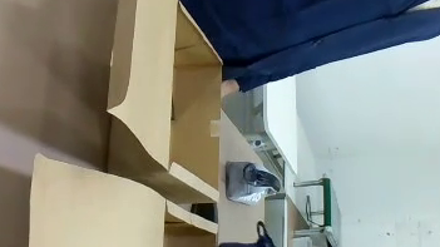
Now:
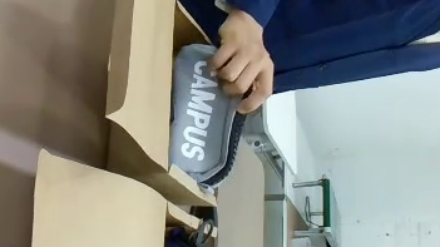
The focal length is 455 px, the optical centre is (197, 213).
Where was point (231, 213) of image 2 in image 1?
[231, 212]
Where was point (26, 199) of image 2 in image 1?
[27, 199]
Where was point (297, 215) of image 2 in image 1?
[298, 214]
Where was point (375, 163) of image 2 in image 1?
[376, 162]
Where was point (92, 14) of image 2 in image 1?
[92, 13]
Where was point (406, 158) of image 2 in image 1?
[407, 157]
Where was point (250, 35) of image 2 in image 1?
moved
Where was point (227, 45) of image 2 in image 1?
moved
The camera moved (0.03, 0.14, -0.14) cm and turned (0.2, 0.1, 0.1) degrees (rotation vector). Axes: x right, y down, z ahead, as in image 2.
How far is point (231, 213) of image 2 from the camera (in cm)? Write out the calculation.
In image 1: (231, 212)
Lens distortion: small
Without the rotation = (231, 212) rotated by (-0.2, -0.1, -0.1) degrees = (230, 214)
Shift in x = 230 - 231 = -1 px, too small to triangulate
Estimated depth: about 101.6 cm
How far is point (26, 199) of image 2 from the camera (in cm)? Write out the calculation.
In image 1: (27, 199)
Lens distortion: too large to triangulate
Estimated depth: about 42.1 cm
